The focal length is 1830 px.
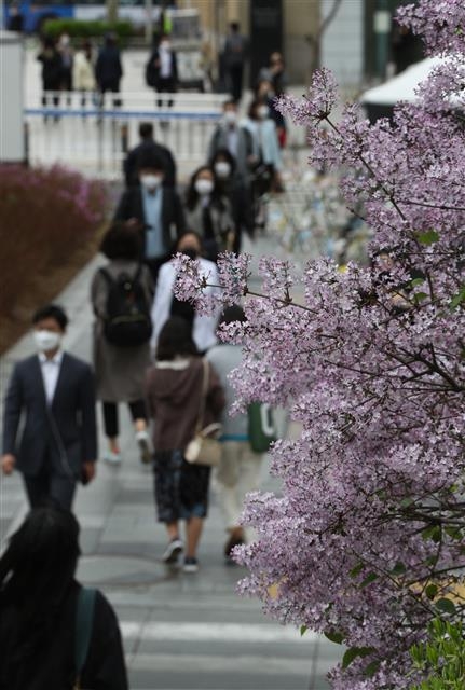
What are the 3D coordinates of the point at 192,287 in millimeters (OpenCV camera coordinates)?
(-69, -99, 3152)

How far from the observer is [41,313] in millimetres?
10672

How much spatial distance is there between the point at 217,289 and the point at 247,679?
20.3 feet

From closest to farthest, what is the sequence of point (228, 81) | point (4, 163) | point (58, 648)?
point (58, 648) → point (4, 163) → point (228, 81)

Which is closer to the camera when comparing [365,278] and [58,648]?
[365,278]

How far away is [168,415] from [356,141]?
7.61 metres

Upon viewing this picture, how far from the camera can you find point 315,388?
323cm

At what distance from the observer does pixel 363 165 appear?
3299 millimetres

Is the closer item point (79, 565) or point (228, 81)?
point (79, 565)

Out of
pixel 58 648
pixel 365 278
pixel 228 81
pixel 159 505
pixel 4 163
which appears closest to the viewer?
pixel 365 278

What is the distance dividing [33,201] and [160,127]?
7594mm

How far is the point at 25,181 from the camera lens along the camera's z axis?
72.3 feet

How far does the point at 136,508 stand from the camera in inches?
497

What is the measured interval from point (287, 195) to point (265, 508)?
20.5m

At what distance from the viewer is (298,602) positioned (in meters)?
3.40

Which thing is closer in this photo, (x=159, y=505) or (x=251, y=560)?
(x=251, y=560)

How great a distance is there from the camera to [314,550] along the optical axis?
3324mm

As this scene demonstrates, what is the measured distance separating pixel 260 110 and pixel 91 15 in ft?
138

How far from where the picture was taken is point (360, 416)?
320 centimetres

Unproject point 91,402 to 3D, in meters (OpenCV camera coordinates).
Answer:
(-0.83, 0.34, 10.70)

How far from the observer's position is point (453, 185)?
10.6 ft

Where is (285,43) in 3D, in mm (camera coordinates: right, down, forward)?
(1347, -7681, 46594)

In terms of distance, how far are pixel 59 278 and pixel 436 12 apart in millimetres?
18517
